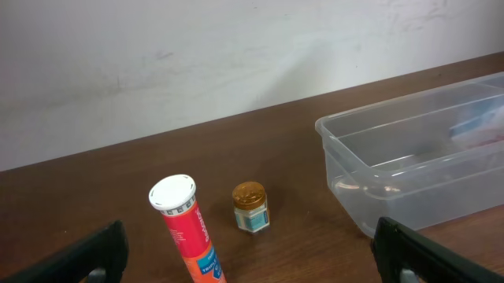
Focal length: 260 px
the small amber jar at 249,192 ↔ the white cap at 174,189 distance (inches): 5
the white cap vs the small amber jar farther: small amber jar
